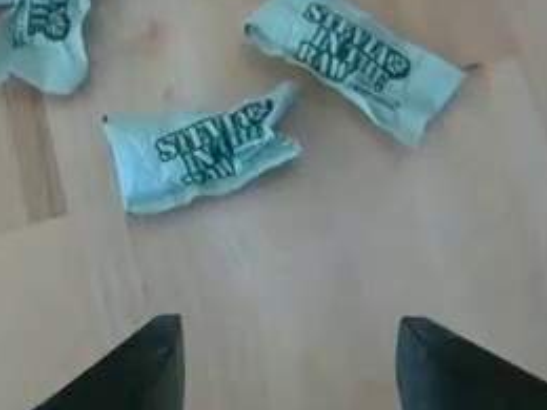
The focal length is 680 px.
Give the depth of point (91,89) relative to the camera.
186 mm
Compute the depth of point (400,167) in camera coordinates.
186 mm
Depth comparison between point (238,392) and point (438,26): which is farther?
Point (438,26)
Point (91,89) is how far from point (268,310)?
77 mm
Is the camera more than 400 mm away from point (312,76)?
No
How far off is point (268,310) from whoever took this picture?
175 mm
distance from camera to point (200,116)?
175 mm
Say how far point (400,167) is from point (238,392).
73 mm
